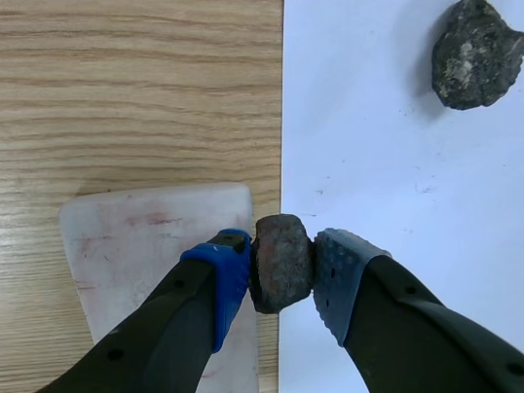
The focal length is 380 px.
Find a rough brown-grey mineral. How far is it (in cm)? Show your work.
Location: (479, 53)
Opposite edges: (439, 39), (515, 78)
Apparent span = sqrt((515 - 439)**2 + (78 - 39)**2) = 85 px
True span ~ 2.4 cm
Depth = focal length * true span / apparent span = 380 * 2.4 / 85 = 10.7 cm
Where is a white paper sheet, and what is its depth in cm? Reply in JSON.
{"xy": [442, 185], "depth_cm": 14.2}
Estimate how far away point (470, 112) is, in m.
0.130
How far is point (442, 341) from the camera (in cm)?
8.1
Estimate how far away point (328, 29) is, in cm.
11.3
